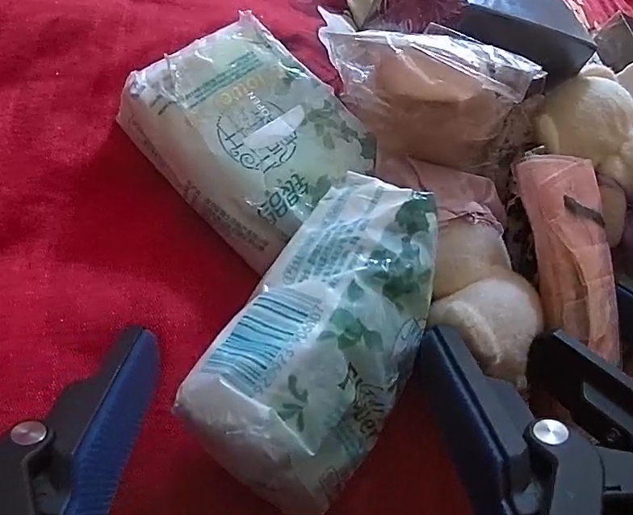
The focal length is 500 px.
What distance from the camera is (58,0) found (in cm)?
14.6

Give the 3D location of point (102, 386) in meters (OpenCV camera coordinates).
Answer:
(-0.042, 0.026, 0.089)

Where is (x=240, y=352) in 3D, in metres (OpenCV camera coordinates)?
(-0.014, 0.018, 0.092)

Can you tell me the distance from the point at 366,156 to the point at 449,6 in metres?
0.07

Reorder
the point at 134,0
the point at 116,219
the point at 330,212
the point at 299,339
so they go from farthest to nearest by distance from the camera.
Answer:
the point at 134,0, the point at 116,219, the point at 330,212, the point at 299,339

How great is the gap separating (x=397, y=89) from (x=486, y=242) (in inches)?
2.11

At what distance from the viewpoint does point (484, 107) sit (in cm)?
14.3

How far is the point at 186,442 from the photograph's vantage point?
0.385ft

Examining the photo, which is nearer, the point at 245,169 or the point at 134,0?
the point at 245,169

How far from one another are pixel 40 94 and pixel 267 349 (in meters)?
0.11

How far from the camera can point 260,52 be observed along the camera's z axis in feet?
0.48

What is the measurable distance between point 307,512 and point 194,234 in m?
0.08

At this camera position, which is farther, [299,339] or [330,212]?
[330,212]

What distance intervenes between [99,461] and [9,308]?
61 millimetres

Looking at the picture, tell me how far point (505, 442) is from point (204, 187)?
0.330 ft

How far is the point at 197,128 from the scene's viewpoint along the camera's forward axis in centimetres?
13.3

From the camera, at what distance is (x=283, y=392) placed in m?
0.09

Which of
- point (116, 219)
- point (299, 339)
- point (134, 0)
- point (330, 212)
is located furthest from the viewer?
point (134, 0)

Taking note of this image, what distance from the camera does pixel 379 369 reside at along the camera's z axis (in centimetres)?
10.5

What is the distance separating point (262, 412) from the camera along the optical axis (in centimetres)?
8.7

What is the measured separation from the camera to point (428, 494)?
0.456ft

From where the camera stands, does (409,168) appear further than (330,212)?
Yes

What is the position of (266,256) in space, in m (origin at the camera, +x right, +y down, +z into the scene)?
(-0.014, 0.000, 0.141)
